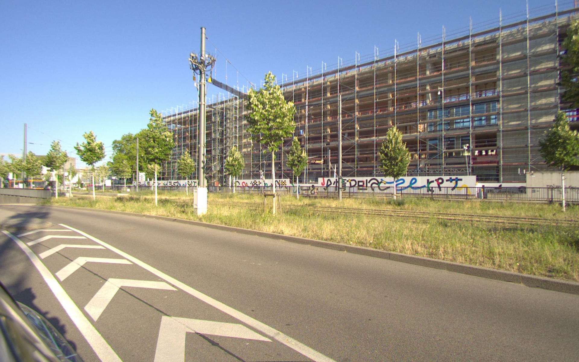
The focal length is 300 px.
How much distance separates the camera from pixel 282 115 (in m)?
12.1

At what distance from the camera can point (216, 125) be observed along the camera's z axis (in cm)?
6602

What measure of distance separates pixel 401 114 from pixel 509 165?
1492 cm

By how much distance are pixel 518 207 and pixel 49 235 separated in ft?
79.1

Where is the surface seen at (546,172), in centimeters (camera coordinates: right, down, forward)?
(2962, -85, 3404)

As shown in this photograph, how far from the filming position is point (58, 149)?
103ft

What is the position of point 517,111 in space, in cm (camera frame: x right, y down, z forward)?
(2676, -764, 3462)

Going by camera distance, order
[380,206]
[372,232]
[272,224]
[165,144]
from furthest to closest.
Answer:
[380,206] → [165,144] → [272,224] → [372,232]

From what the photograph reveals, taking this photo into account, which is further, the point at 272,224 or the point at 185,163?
the point at 185,163

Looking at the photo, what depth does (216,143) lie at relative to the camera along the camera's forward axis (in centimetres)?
6582

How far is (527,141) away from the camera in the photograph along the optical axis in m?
35.1

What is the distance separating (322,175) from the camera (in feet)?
166

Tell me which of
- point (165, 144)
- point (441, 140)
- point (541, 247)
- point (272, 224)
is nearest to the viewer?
point (541, 247)

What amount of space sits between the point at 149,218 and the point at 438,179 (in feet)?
104

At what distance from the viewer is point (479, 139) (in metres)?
43.0

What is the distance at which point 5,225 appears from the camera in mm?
11068

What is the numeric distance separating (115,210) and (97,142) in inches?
437

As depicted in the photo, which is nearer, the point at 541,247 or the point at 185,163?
the point at 541,247

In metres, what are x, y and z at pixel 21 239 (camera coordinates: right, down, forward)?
(-7.45, 1.63, 8.50)

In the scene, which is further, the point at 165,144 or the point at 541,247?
the point at 165,144

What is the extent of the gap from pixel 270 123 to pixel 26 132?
149 ft

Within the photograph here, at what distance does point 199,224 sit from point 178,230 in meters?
0.86

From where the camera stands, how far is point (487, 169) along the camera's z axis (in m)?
37.5
